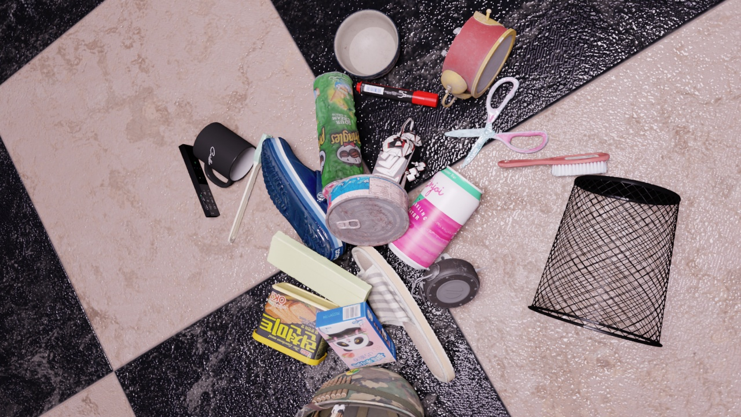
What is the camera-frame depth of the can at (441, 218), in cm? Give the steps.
Edges: (464, 177), (400, 259)
Real size across the view: about 17.2 cm
Apparent size = sqrt((464 - 400)^2 + (259 - 177)^2) = 104 px
Focal length: about 530 px
Depth = focal length * real size / apparent size = 530 * 17.2 / 104 = 87.7 cm
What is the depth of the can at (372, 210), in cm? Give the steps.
Edges: (325, 218), (409, 218)
Real size across the view: about 13.1 cm
Apparent size = 409 - 325 = 84 px
Depth = focal length * real size / apparent size = 530 * 13.1 / 84 = 82.7 cm
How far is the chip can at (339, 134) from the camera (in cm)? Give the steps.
Edges: (320, 75), (328, 195)
Real size across the view: about 20.2 cm
Apparent size = sqrt((328 - 320)^2 + (195 - 75)^2) = 120 px
Depth = focal length * real size / apparent size = 530 * 20.2 / 120 = 89.2 cm
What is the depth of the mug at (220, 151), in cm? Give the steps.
Edges: (196, 137), (248, 172)
Real size across the view: about 11.7 cm
Apparent size = sqrt((248 - 196)^2 + (172 - 137)^2) = 63 px
Depth = focal length * real size / apparent size = 530 * 11.7 / 63 = 98.4 cm
